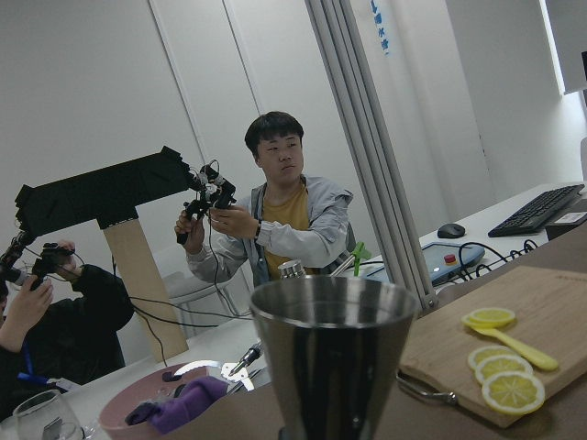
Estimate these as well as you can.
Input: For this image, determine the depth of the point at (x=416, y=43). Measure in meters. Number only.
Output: 2.541
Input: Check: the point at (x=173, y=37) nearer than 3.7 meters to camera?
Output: Yes
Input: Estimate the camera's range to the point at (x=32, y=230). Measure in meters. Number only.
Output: 1.059
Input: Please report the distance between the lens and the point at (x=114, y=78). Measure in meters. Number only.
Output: 2.343
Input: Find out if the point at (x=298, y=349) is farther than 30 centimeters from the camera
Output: No
